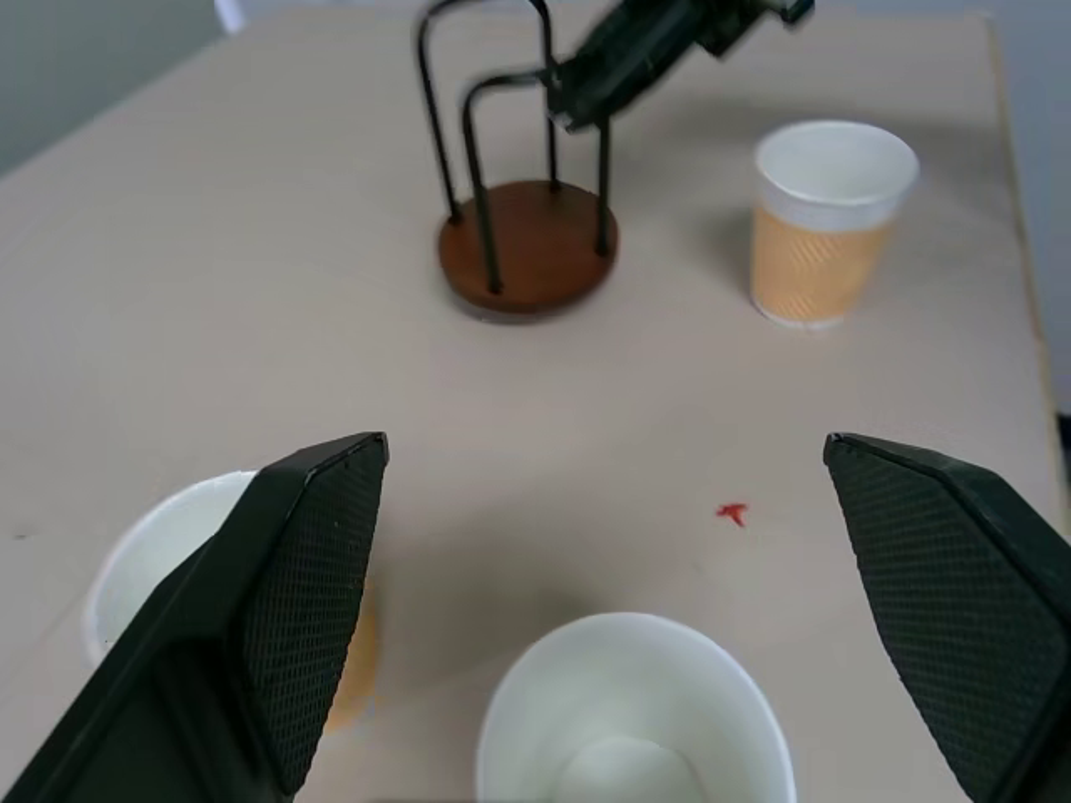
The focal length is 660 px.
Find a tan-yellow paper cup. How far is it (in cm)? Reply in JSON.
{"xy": [834, 179], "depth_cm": 32.0}
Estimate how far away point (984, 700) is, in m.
0.068
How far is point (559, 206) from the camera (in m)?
0.405
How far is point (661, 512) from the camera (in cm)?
28.8
